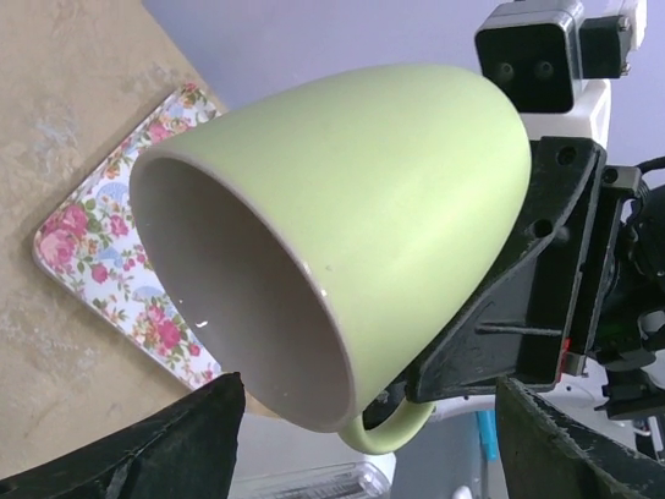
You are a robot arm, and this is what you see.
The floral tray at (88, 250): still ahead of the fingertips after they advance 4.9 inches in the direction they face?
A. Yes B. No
A.
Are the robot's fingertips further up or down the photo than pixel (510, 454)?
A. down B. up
B.
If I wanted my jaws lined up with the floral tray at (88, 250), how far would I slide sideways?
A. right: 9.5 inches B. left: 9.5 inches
B.
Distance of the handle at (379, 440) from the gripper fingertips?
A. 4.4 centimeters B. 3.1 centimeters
B.
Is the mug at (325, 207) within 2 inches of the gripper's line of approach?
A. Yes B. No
B.
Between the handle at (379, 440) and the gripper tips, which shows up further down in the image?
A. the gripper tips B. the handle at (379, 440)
B.
